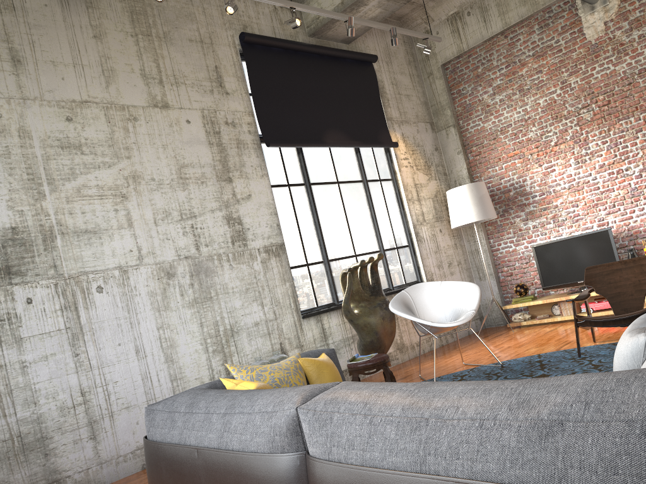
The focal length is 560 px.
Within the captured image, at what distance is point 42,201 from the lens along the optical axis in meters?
4.98

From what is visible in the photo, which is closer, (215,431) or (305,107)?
(215,431)

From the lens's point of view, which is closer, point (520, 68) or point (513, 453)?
point (513, 453)

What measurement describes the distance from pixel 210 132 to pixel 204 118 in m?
0.17

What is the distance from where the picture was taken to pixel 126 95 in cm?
573

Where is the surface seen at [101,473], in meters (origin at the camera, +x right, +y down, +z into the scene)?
(-1.92, 1.85, 4.84)

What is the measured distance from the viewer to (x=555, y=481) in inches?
47.7

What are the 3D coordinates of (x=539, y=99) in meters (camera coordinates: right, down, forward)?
(3.16, -2.34, 8.15)

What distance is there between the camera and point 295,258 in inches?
272

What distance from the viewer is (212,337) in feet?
19.1

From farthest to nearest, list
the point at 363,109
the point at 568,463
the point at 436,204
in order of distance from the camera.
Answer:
1. the point at 436,204
2. the point at 363,109
3. the point at 568,463

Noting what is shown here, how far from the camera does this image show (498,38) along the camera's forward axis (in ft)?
27.8

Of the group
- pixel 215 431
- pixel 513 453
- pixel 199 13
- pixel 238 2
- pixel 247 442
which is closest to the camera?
pixel 513 453

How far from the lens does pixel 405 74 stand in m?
9.10

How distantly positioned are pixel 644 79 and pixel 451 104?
2823 millimetres

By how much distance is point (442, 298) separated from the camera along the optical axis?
20.8ft

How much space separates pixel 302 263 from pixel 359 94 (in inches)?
112

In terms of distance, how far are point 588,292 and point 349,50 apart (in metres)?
4.85

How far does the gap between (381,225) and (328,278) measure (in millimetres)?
1404

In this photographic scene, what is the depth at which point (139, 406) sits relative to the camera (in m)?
5.18

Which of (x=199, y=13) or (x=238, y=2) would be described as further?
(x=238, y=2)

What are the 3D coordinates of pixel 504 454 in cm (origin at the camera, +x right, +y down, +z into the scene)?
(43, 46, 132)

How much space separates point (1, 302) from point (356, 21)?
4955mm
